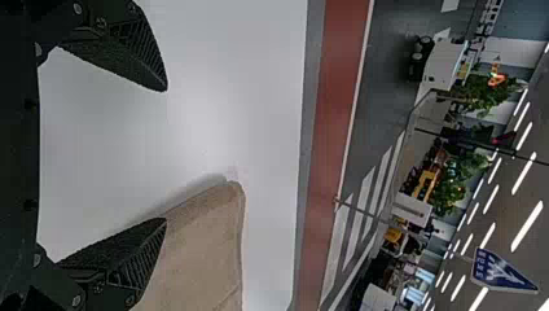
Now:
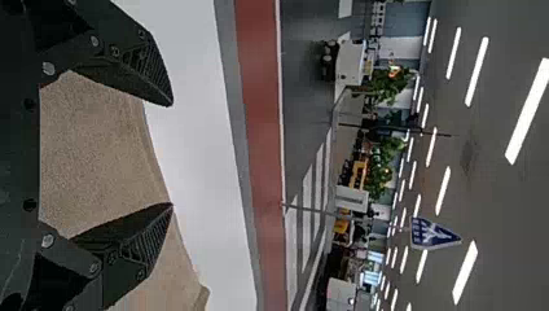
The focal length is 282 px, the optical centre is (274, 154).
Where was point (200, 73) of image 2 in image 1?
[280, 79]
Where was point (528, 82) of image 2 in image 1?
out of view
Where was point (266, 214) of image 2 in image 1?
[317, 206]
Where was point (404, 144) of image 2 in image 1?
[488, 163]
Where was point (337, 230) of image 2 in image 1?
[388, 237]
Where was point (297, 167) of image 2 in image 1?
[359, 165]
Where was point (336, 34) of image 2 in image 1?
[433, 30]
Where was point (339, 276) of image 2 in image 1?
[380, 284]
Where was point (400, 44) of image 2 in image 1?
[512, 48]
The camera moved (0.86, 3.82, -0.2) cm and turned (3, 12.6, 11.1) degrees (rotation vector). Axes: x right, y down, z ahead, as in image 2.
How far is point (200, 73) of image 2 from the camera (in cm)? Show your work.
Same point in image 1: (280, 79)
Lens distortion: small
With the camera's turn undone = (280, 79) rotated by (-3, -12.6, -11.1) degrees = (204, 99)
Disparity in y = 99 - 73 = 26 px
Pixels from centre = 99 - 154 = -55 px
Depth = (focal length · move down - pixels from centre · move ahead) / disparity = (282 · 3.82 - (-55) · (-0.2)) / 26 = (1077.24 - 11) / 26 = 1066.24 / 26 = 41.0 cm
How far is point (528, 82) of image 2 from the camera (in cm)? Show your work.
Same point in image 1: out of view, so can't triangulate
Estimated depth ≈ 342.7 cm
